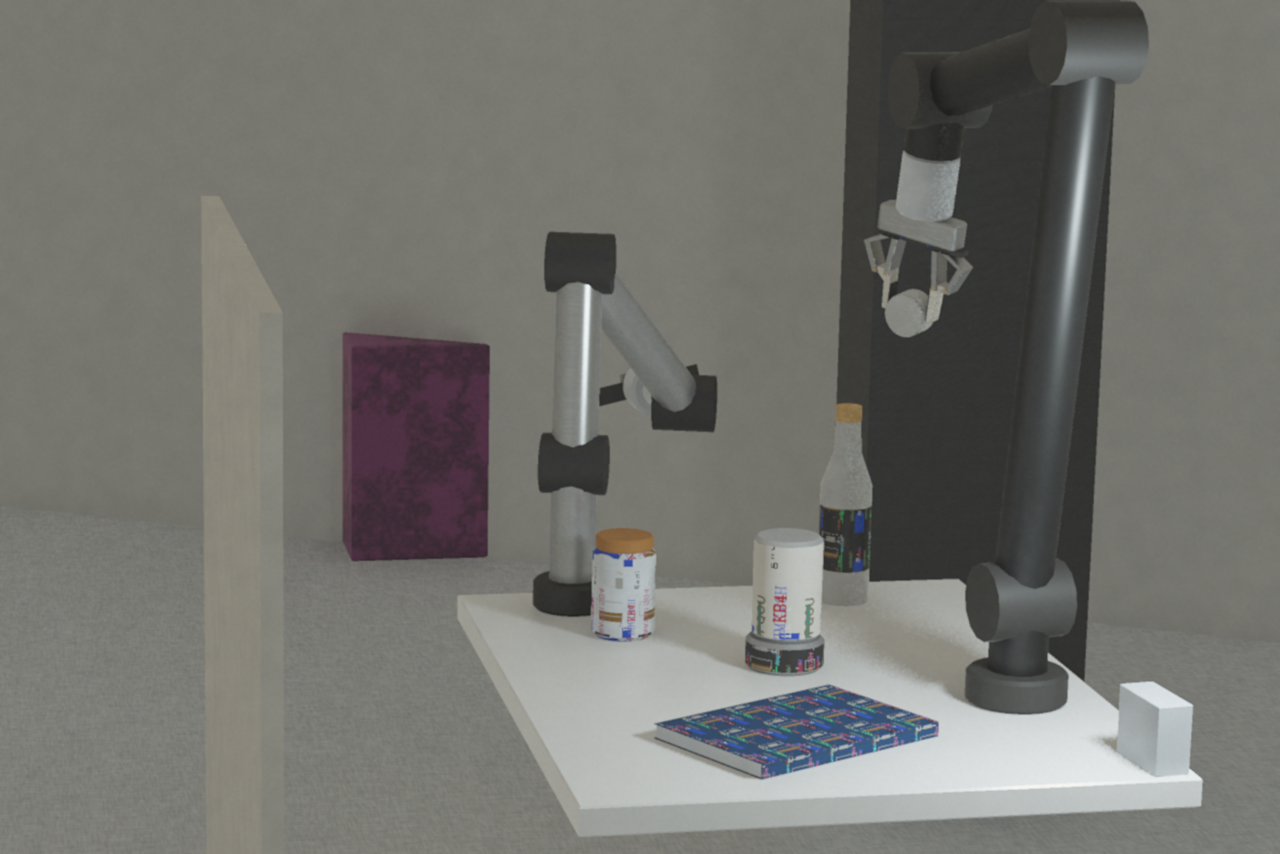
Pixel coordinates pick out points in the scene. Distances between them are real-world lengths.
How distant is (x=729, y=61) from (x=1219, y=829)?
6.335 feet

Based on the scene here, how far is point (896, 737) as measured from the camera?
9.874 feet

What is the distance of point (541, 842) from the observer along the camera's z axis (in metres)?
4.544

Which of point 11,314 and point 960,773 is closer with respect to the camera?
point 960,773

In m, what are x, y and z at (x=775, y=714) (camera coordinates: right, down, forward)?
(0.136, 0.288, 3.057)

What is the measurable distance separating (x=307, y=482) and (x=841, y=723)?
3.444 m

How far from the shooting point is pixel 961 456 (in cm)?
461.9

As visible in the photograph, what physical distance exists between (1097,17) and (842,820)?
804 millimetres

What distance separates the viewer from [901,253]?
132.69 inches

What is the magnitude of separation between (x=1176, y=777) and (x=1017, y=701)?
23.4 cm

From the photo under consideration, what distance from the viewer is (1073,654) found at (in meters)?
4.722

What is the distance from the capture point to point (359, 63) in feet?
20.144

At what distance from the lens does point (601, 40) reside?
19.552 feet

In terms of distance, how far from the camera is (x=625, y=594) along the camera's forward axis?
10.994 feet

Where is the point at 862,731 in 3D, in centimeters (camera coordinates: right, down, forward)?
(21.9, 30.0, 300.7)

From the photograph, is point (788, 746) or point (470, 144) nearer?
point (788, 746)

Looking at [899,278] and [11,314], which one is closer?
[899,278]
